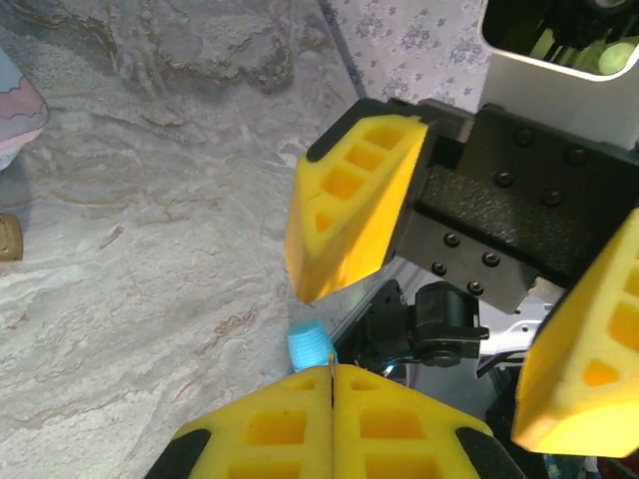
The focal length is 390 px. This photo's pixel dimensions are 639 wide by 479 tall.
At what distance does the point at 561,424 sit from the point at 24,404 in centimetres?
28.3

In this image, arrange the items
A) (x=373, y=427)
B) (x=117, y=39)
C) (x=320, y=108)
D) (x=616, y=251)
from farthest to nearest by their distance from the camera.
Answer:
(x=320, y=108) → (x=117, y=39) → (x=616, y=251) → (x=373, y=427)

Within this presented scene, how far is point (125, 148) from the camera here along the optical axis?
0.318 meters

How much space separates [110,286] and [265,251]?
0.518 feet

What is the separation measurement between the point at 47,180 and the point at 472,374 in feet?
2.239

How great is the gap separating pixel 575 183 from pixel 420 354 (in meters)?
0.340

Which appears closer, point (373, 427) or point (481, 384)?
point (373, 427)

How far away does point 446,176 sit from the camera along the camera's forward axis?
0.144 m

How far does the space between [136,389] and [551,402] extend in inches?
11.23

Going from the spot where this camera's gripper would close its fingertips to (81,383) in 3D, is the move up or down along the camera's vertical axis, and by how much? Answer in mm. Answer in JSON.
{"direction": "down", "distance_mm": 60}

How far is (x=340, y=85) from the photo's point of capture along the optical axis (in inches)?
24.16

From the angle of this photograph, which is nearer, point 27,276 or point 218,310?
point 27,276

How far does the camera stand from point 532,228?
134mm

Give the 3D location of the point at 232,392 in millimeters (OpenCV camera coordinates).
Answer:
(-80, 133, 340)

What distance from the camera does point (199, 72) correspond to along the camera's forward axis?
398 mm

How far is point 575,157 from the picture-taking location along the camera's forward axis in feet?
0.388

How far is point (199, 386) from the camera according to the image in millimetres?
319

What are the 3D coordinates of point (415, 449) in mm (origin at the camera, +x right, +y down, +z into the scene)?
(14, 31, 58)

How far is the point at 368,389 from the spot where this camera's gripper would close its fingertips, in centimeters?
1.8

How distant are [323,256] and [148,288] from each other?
252 mm

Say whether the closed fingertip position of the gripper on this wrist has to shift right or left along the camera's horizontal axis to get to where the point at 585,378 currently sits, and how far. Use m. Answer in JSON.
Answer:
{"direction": "right", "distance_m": 0.049}

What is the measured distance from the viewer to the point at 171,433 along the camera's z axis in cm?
29.3

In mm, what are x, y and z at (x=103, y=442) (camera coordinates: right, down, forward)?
(-147, 135, 258)

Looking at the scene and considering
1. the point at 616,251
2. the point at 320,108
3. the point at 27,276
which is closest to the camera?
the point at 616,251

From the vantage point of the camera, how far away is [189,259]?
1.114 feet

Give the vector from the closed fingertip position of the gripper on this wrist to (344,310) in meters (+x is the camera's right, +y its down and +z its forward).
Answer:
(0.024, 0.053, 0.395)
